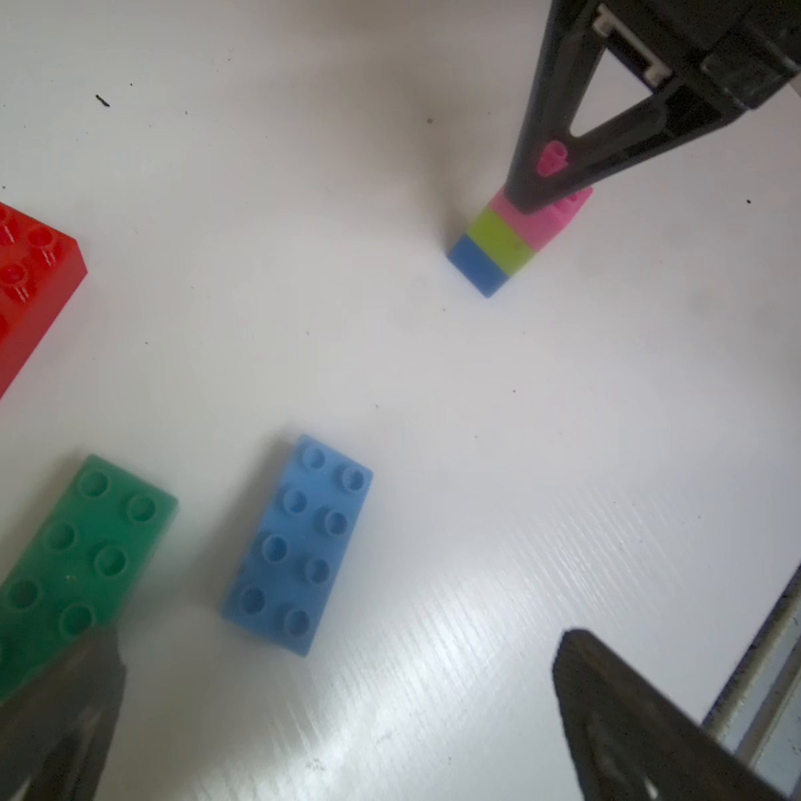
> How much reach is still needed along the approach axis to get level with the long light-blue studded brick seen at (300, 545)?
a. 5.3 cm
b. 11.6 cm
a. 5.3 cm
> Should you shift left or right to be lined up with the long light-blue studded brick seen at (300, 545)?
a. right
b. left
b. left
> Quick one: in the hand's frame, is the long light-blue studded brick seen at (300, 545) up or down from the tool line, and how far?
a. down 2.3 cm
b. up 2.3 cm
a. down 2.3 cm
